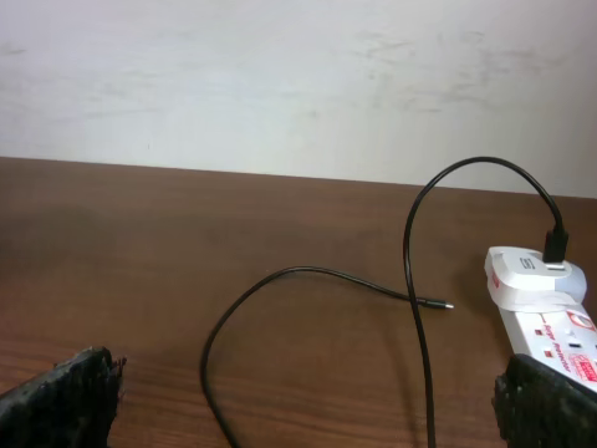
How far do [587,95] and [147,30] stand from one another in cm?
59.8

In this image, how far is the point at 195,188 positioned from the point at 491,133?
1.406 feet

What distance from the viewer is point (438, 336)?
0.338 m

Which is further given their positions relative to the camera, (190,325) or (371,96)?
(371,96)

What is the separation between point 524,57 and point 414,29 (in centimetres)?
14.5

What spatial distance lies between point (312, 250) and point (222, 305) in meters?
0.124

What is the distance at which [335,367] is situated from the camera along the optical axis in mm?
310

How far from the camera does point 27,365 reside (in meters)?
0.315

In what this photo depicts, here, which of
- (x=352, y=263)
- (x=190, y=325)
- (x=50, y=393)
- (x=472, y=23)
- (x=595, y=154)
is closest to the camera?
(x=50, y=393)

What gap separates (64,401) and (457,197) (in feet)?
1.866

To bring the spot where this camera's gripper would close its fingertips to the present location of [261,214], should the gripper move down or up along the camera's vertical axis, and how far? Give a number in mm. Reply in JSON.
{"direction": "up", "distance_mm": 47}

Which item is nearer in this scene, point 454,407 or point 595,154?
point 454,407

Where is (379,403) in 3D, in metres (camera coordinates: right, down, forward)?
(0.058, 0.127, 0.282)

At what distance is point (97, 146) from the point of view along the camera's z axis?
66.7cm

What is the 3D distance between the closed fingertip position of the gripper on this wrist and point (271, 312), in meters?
0.274

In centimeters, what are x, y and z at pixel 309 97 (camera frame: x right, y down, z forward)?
(1.6, -17.9, 57.3)

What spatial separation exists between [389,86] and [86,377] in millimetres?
540

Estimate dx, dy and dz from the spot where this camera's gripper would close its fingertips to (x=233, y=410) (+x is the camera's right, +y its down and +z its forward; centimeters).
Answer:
(-4.8, 9.4, 18.5)

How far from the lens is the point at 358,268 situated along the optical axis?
16.66 inches

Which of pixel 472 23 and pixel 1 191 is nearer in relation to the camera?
pixel 472 23

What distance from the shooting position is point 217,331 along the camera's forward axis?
344 mm

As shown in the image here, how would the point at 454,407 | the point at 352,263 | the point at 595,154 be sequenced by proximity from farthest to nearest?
the point at 595,154
the point at 352,263
the point at 454,407

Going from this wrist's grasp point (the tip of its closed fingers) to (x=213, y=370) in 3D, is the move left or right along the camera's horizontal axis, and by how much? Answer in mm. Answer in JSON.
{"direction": "left", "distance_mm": 68}

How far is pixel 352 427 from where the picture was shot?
0.877 ft

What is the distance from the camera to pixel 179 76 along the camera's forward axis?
1.933 feet

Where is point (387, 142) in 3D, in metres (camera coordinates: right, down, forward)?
(0.130, -0.119, 0.585)

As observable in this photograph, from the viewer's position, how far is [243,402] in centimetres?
28.5
